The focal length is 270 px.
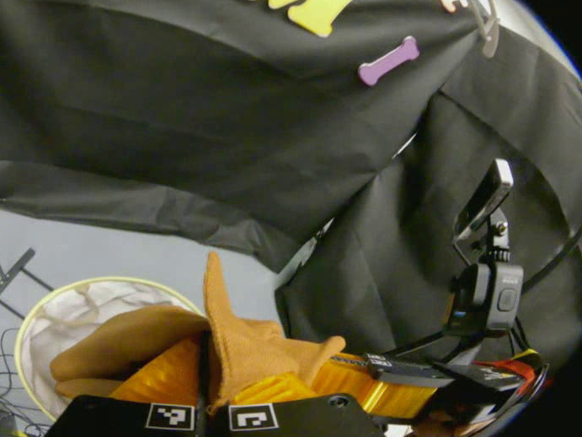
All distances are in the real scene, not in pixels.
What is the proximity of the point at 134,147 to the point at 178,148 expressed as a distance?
4.52 inches

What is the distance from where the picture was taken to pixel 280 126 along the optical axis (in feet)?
2.292

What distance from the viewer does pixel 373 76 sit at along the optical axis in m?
0.656

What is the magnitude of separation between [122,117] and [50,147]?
0.222 meters

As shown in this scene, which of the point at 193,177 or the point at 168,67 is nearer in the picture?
the point at 168,67

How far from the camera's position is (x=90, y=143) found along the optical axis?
513 millimetres

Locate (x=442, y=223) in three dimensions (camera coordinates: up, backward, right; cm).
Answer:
(-1.8, -81.5, 52.2)

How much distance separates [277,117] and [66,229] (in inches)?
29.82

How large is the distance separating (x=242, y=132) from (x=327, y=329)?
87.2 centimetres

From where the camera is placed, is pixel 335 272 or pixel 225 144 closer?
pixel 225 144

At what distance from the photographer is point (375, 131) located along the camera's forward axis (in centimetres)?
82.3

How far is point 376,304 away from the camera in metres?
0.930

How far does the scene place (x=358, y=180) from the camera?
3.058 ft

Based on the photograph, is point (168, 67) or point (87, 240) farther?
point (87, 240)

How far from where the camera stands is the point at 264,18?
0.431m

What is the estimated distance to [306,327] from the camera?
1069mm

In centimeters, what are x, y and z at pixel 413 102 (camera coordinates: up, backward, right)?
(42.5, -77.3, 44.1)
